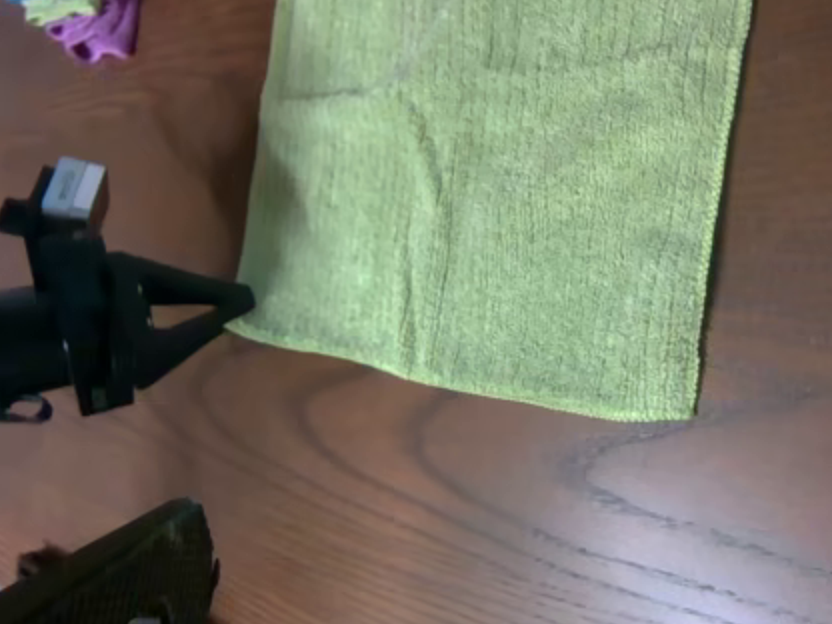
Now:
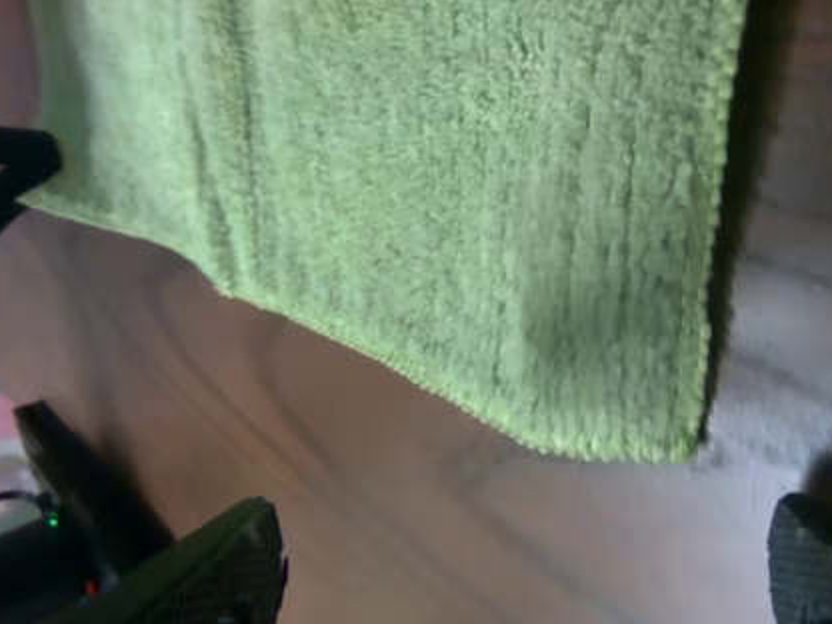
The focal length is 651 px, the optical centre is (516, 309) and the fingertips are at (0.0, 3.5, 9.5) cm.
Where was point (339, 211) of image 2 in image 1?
[501, 326]
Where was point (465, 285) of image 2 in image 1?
[581, 354]
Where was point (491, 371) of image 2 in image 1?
[596, 391]
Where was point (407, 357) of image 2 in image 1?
[540, 395]
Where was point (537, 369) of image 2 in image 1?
[628, 378]
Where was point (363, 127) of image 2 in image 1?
[527, 285]
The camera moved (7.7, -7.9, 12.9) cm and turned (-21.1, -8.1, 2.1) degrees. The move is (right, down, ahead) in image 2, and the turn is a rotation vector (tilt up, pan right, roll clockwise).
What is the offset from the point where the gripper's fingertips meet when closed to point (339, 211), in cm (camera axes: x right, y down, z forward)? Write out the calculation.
Same point in image 1: (501, 326)
Lens distortion: small
Without the rotation = (501, 326) rotated by (21.1, 8.1, -2.1) degrees = (592, 75)
Parallax in x = 592 - 339 = 253 px
Pixels from centre = 592 - 516 = 76 px
Depth = (focal length · move right - pixels from centre · move ahead) / parallax = (651 · 7.7 - 76 · 12.9) / 253 = (5012.7 - 980.4) / 253 = 4032.3 / 253 = 15.9 cm
Right of the camera = (x - centre x) · depth / focal length = (339 - 516) · 15.9 / 651 = -4.3 cm
Down from the camera = (y - centre y) · depth / focal length = (211 - 309) · 15.9 / 651 = -2.4 cm
Offset = (right, down, depth) - fingertips = (-4.3, -2.4, 15.9) - (0.0, 3.5, 9.5) = (-4.3, -5.9, 6.4) cm
If I closed now, would that point be between the fingertips? no
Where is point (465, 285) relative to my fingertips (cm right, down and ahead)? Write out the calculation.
Same point in image 1: (581, 354)
Lens distortion: small
Without the rotation = (581, 354) rotated by (21.1, 8.1, -2.1) degrees = (679, 101)
Parallax in x = 679 - 465 = 214 px
Pixels from centre = 679 - 516 = 163 px
Depth = (focal length · move right - pixels from centre · move ahead) / parallax = (651 · 7.7 - 163 · 12.9) / 214 = (5012.7 - 2102.7) / 214 = 2910 / 214 = 13.6 cm
Right of the camera = (x - centre x) · depth / focal length = (465 - 516) · 13.6 / 651 = -1.1 cm
Down from the camera = (y - centre y) · depth / focal length = (285 - 309) · 13.6 / 651 = -0.5 cm
Offset = (right, down, depth) - fingertips = (-1.1, -0.5, 13.6) - (0.0, 3.5, 9.5) = (-1.1, -4.0, 4.1) cm
If I closed now, would that point be between the fingertips? no
